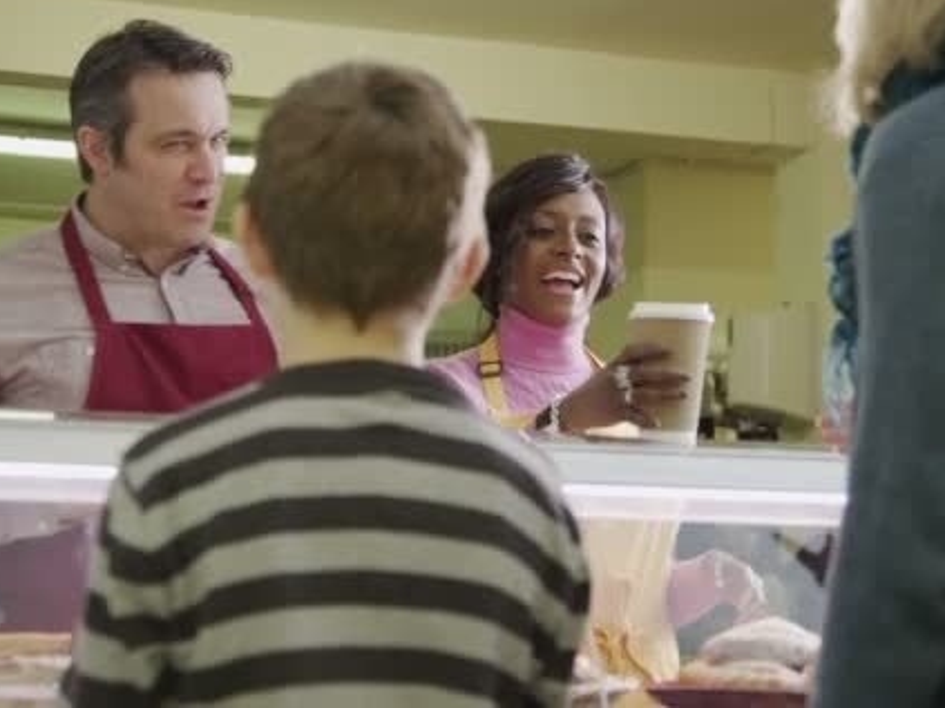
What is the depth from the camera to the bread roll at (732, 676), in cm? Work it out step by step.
Edges: (679, 673), (804, 677)
Real span across the view ≈ 13.3 cm
Span in the image = √((804 - 679)² + (677 - 673)²) = 125 px
Focal length ≈ 1560 px
Depth = focal length · real span / span in the image = 1560 · 13.3 / 125 = 166.0 cm
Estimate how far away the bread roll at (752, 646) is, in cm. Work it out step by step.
Edges: (705, 641), (820, 649)
Real span across the view ≈ 12.4 cm
Span in the image = √((820 - 705)² + (649 - 641)²) = 115 px
Depth = focal length · real span / span in the image = 1560 · 12.4 / 115 = 168.2 cm
